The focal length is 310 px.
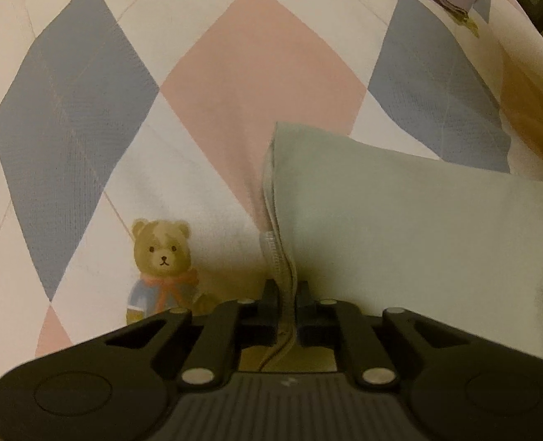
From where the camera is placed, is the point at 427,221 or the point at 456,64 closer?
the point at 427,221

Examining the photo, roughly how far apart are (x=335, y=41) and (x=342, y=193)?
12.9 centimetres

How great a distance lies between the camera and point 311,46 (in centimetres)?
20.3

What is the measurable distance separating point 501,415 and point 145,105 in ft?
0.706

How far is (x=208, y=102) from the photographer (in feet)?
0.601

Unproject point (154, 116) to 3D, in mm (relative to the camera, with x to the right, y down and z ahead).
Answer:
(-73, -64, 176)

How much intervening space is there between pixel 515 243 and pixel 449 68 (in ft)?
0.505

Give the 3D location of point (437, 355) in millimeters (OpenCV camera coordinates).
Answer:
(39, 32, 61)

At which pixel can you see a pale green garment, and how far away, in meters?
(419, 239), 0.158 meters

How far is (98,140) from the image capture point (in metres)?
0.166

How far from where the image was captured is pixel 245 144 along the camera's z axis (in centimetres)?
17.9

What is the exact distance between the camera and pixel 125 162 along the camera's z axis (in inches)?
6.50

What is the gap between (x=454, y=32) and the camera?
0.222m

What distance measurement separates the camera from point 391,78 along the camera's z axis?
0.650 feet

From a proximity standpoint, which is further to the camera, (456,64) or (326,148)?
(456,64)

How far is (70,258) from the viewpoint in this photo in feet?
0.488

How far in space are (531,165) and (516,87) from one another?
94 millimetres

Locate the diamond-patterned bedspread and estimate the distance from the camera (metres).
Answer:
[254, 74], 0.192 metres
